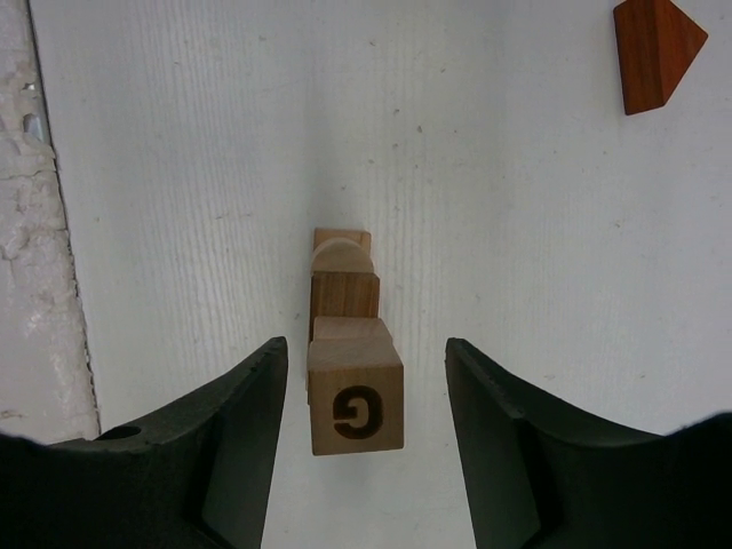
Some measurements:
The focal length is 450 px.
**Question:** Which direction, right or left, would a robot push the rough white strip at column 47, row 391 to get it to the light wooden cube at column 355, row 374?
**Answer:** Right

**Question:** If the light wooden cube at column 355, row 374 were pushed to the rough white strip at column 47, row 391, would it move closer to the viewer or farther from the viewer?
**Answer:** Farther

**Question:** Looking at this image, is the light wooden cube at column 355, row 374 narrow enough for a gripper whose fingers open to 55 mm? Yes or no?
**Answer:** Yes

